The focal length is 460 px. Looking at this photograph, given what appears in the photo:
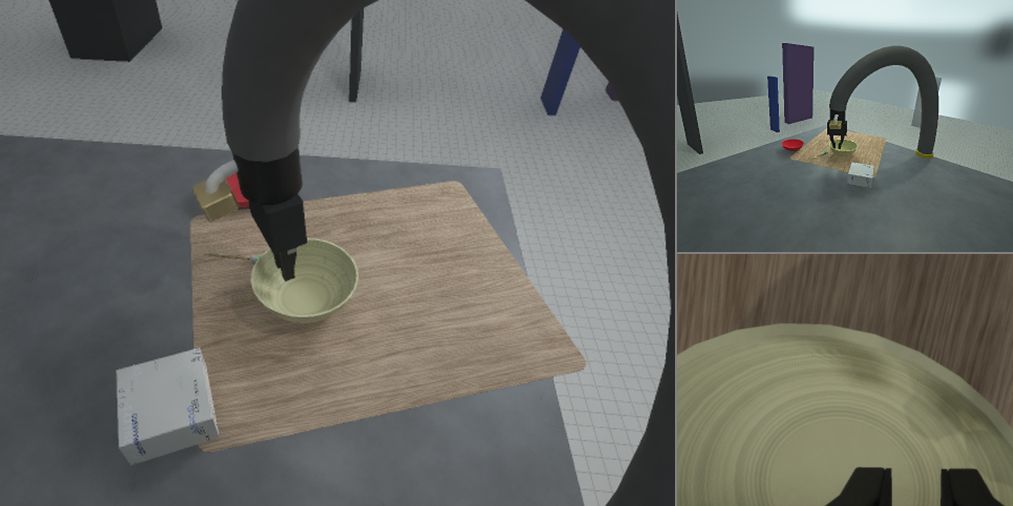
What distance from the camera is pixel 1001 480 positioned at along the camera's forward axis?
0.468 feet

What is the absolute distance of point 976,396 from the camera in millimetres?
117

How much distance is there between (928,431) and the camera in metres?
0.164

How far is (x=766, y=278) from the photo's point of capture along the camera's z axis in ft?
0.561

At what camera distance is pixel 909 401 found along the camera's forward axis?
0.158 metres

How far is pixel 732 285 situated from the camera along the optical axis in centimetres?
17.4

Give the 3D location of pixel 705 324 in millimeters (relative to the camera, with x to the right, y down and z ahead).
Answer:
(-52, -21, 180)

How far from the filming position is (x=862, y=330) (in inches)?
6.65

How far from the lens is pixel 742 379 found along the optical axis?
0.157m

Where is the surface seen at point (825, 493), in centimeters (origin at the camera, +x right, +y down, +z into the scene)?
(-0.7, 4.5, 18.3)

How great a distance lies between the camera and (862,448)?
17.6 centimetres
